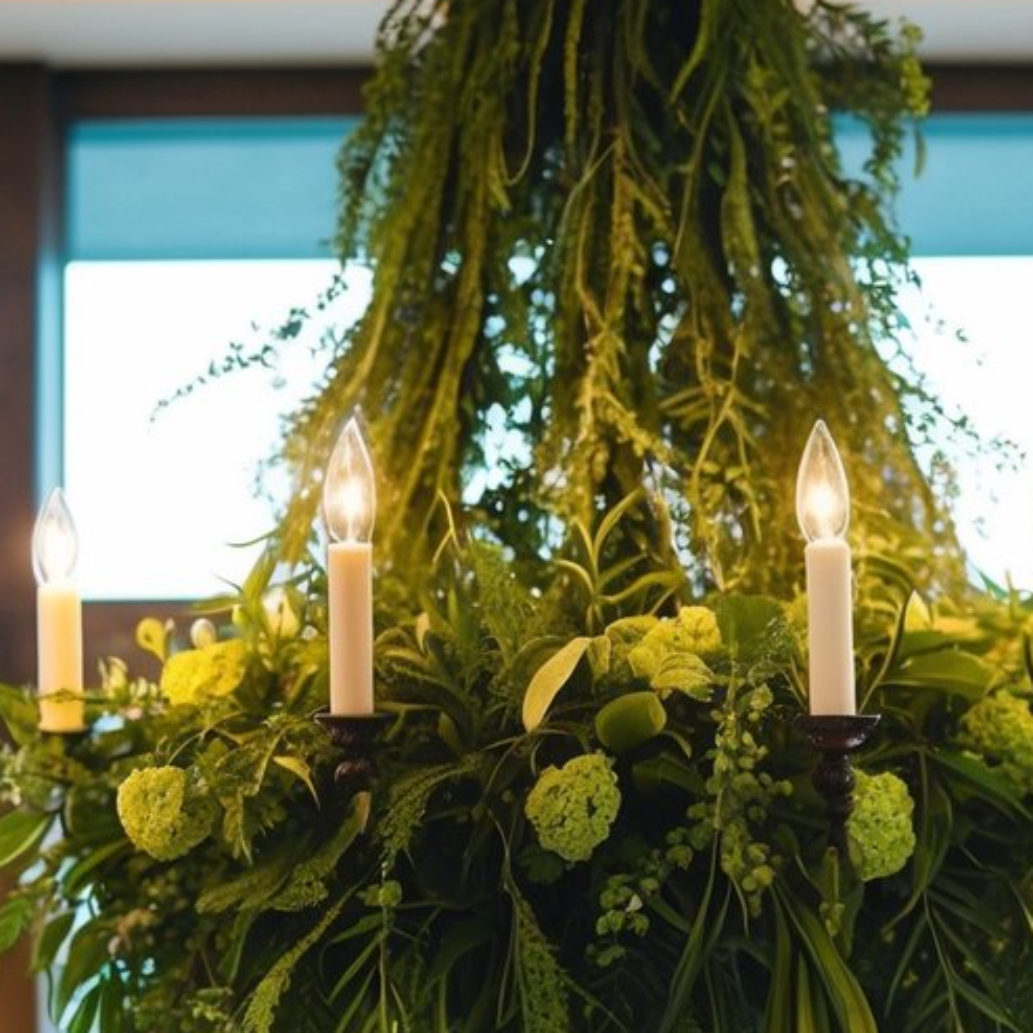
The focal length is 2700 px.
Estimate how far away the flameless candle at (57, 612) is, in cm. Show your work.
Edges: (53, 490), (63, 733)
Real size ~ 19.6 cm
Apparent size = sqrt((63 - 53)**2 + (733 - 490)**2) = 243 px
Depth = focal length * real size / apparent size = 2700 * 19.6 / 243 = 217.8 cm
